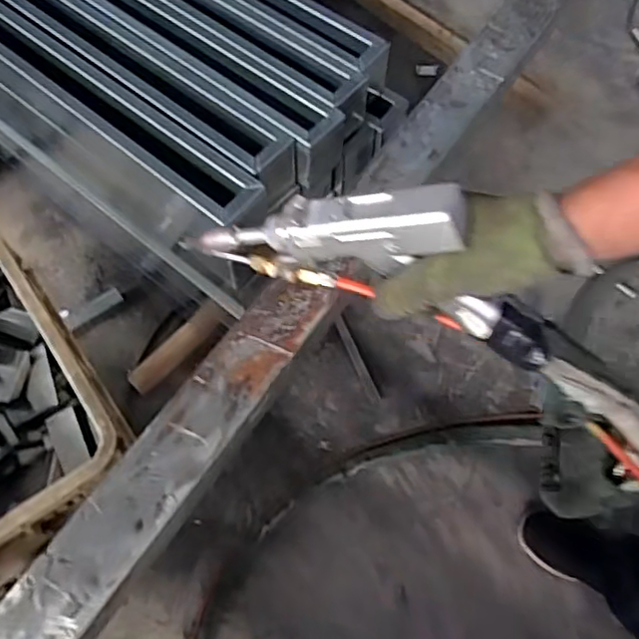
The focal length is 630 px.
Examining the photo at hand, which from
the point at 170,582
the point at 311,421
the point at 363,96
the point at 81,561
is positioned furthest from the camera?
the point at 311,421

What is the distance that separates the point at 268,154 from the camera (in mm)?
832

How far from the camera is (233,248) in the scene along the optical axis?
0.513 metres

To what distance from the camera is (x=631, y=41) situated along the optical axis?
1.870 meters

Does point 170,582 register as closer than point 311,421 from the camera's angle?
Yes

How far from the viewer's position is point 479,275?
0.418 m

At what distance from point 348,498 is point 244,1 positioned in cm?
93.1

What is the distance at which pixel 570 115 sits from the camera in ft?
5.479

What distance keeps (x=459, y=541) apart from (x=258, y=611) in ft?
1.299

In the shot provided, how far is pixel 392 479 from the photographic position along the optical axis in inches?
50.45

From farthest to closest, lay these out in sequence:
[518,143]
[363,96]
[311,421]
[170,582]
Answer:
1. [518,143]
2. [311,421]
3. [170,582]
4. [363,96]

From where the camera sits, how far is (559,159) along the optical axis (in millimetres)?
1757

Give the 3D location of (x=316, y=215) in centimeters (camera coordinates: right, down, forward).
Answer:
(-0.2, -7.8, 45.2)

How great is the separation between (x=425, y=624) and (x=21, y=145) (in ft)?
3.907

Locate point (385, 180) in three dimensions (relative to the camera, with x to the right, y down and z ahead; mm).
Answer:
(87, -186, 811)

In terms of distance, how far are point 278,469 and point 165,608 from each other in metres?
0.316

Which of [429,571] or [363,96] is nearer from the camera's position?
[363,96]

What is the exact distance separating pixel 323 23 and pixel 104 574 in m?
0.798

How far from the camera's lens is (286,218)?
18.16 inches

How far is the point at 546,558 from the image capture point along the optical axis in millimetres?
1188

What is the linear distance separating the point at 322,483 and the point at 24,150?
0.891m

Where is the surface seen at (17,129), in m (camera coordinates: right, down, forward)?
(-0.570, -0.364, 1.155)

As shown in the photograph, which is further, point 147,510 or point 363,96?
point 363,96
